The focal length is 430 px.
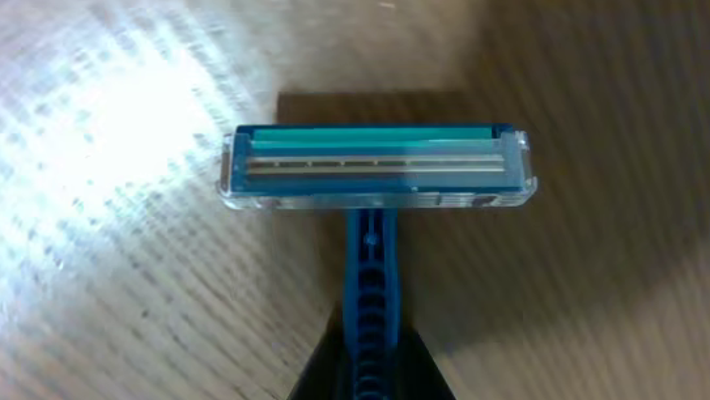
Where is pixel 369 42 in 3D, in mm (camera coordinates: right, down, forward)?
(2, -25, 68)

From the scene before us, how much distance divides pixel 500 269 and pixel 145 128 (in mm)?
73

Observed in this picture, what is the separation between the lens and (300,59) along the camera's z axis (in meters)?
0.069

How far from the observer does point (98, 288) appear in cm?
8.6

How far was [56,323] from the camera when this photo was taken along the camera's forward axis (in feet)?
0.294

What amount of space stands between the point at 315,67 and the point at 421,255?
4.2cm

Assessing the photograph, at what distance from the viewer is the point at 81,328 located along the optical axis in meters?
0.091

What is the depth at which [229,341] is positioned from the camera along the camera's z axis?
9.4cm

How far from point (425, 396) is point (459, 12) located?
0.060m

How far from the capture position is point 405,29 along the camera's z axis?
6.8 centimetres

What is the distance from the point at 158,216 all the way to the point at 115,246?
11 mm

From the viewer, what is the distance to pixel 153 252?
0.083m

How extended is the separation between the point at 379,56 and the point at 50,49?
52 millimetres

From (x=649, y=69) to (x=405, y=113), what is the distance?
43mm

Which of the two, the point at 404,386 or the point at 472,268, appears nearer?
the point at 404,386

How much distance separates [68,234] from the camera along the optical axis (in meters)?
0.081

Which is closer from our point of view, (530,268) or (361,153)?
(361,153)

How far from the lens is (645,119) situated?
2.99 inches

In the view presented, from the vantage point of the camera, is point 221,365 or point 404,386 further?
point 221,365

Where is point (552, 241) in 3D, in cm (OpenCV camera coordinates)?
(4.0, 0.8, 8.6)

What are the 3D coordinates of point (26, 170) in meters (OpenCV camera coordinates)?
(-0.058, -0.005, 0.075)
